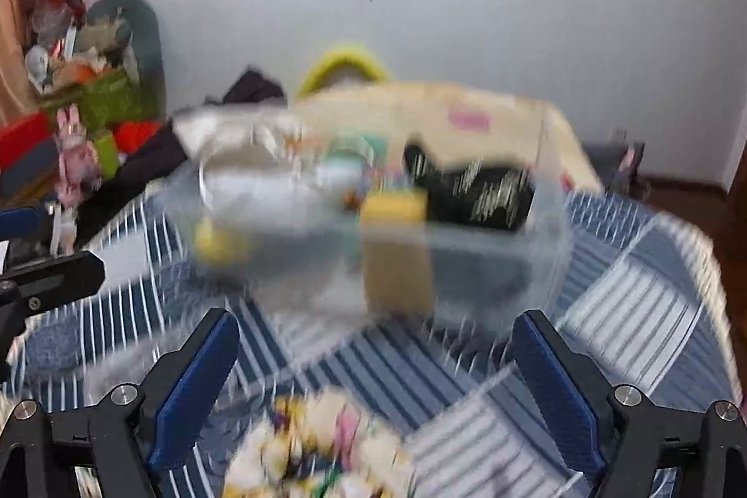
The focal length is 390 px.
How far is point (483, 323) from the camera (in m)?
0.20
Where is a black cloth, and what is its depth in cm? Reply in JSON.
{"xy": [479, 182], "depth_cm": 21.6}
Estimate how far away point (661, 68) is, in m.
1.31
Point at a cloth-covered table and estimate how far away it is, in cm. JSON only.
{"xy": [636, 320], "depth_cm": 19.4}
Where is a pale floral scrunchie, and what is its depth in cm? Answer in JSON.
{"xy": [322, 477], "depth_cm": 14.6}
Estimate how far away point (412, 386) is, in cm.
19.5
